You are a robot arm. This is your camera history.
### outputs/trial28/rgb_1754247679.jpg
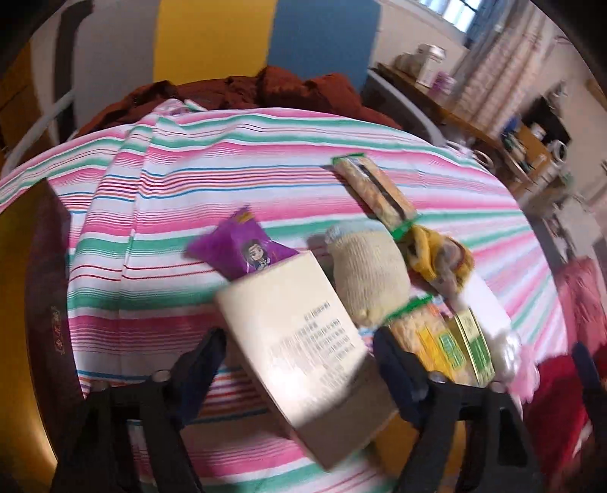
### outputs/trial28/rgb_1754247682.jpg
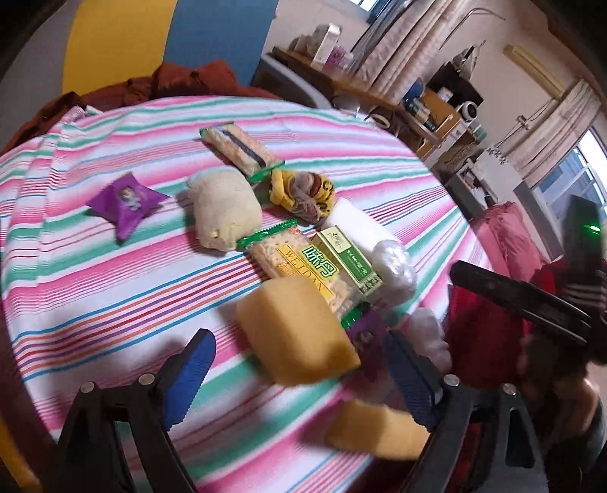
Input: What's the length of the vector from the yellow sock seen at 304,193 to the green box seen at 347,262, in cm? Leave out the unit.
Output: 7.5
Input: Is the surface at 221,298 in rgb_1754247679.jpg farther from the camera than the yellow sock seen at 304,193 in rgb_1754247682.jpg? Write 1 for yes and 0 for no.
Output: 0
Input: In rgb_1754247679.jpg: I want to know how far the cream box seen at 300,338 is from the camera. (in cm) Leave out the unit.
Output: 9.3
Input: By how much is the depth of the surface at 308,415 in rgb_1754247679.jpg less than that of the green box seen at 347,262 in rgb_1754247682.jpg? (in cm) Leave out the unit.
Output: 11.4
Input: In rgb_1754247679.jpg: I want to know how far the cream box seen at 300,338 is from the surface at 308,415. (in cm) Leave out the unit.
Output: 3.4
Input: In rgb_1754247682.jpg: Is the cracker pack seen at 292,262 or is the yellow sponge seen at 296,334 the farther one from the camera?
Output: cracker pack
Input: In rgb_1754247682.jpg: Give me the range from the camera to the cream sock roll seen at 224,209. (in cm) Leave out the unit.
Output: 16.9
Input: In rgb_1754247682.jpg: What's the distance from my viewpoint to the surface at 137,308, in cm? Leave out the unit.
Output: 13.3
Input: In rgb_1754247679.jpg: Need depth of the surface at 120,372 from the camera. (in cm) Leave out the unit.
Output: 10.4
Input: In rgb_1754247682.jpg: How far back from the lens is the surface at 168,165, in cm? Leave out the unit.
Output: 20.3
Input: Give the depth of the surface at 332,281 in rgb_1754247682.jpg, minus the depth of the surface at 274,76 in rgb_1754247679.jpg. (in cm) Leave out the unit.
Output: -24.7
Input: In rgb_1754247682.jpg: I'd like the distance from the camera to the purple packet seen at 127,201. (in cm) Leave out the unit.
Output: 14.0
